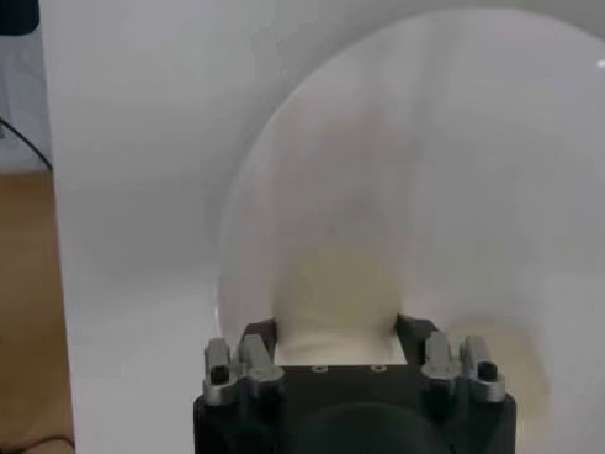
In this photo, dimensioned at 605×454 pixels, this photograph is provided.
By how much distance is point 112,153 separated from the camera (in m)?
0.24

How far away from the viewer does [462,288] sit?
0.834 ft

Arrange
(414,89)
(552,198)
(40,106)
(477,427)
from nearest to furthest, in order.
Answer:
(477,427) < (414,89) < (552,198) < (40,106)

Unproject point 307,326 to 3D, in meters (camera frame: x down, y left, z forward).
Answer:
(0.062, -0.003, 0.252)

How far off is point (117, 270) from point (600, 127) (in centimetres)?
30.2

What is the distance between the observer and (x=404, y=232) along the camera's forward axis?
0.811 ft

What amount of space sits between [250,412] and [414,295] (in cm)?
14.2

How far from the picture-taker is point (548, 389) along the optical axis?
26.4 cm

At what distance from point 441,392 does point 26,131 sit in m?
0.84

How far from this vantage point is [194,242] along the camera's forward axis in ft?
0.80

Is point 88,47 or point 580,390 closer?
point 88,47

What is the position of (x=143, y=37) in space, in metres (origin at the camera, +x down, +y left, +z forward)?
(-0.106, 0.089, 0.232)

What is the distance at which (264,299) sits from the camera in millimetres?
235

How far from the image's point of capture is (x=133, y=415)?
249 mm

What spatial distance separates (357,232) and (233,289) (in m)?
0.08

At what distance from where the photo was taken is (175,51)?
9.21 inches

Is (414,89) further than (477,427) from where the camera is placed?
Yes

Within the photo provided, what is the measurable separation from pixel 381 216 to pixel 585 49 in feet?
0.49

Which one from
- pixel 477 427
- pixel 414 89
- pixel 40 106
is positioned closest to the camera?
pixel 477 427

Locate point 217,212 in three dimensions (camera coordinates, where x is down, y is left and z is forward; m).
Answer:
(-0.008, 0.050, 0.242)

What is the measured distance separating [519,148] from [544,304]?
0.339 ft

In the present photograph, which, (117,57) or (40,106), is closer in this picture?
(117,57)

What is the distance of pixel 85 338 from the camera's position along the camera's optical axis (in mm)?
245
